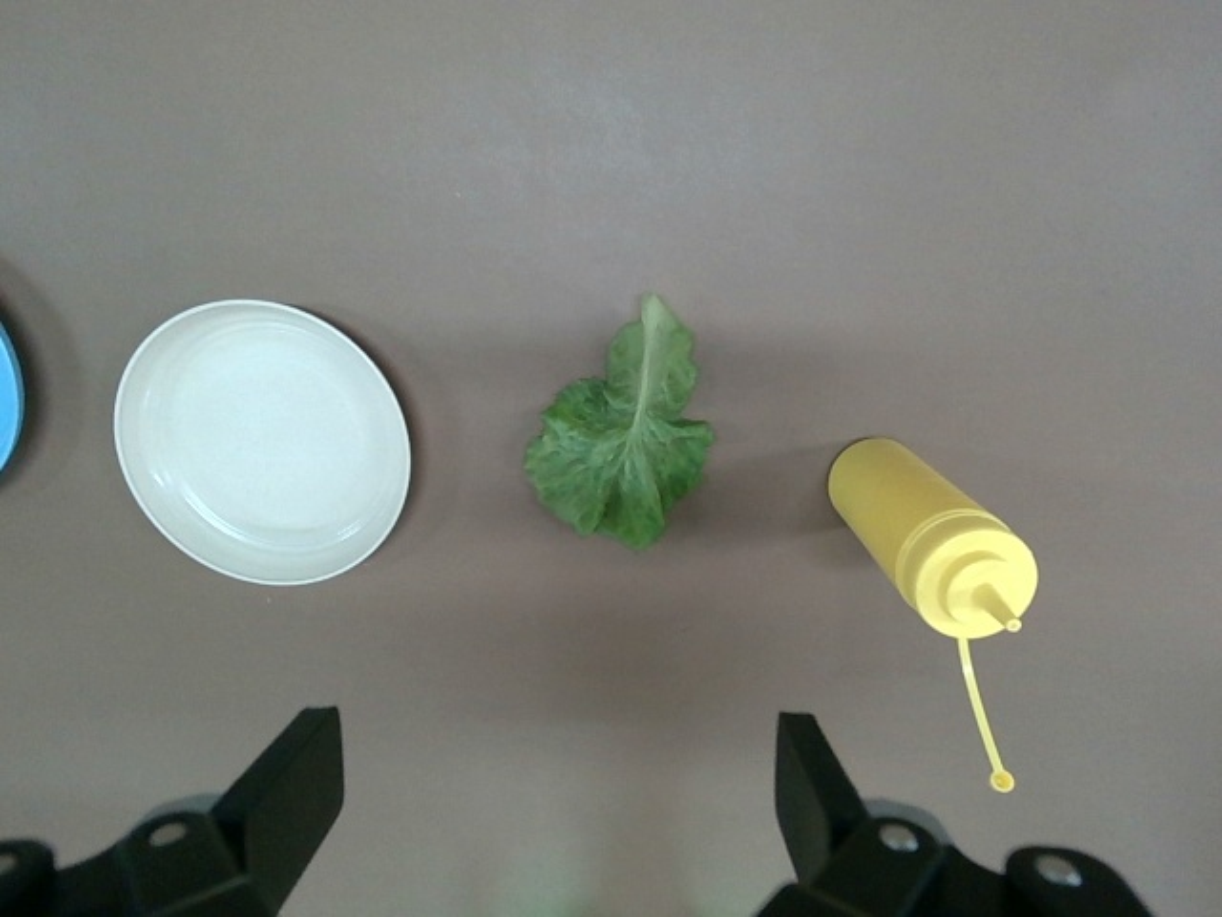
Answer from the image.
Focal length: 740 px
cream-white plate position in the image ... <264, 438>
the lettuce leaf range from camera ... 50cm.
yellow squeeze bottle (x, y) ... <930, 535>
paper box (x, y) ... No paper box in this image.
